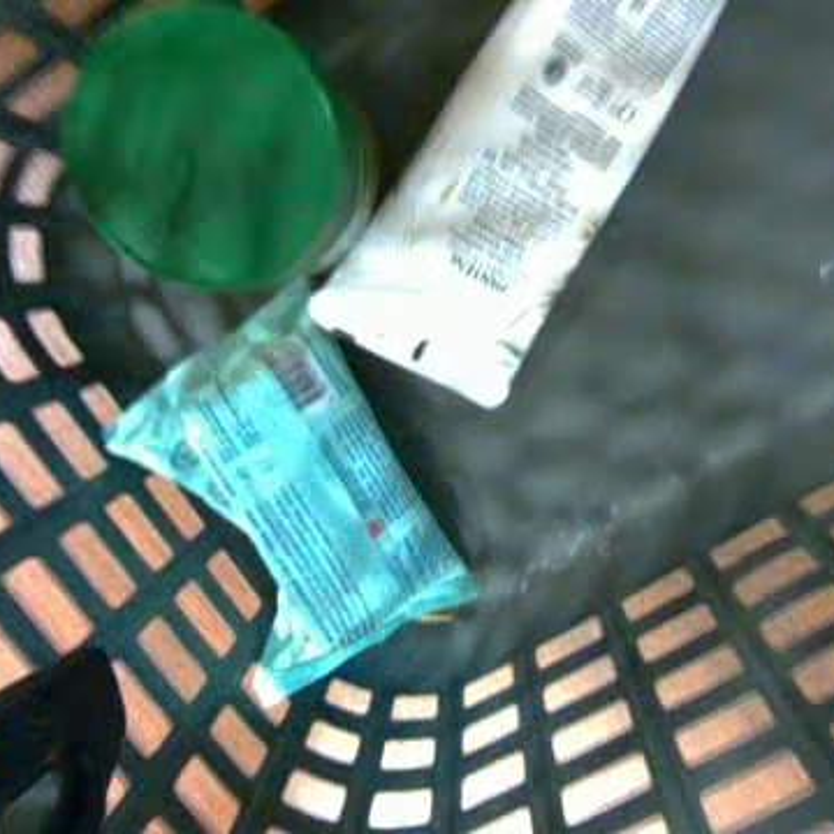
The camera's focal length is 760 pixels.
Q: For alignment with the teal plastic packet at (300,496), would you move the gripper left or right?
A: left
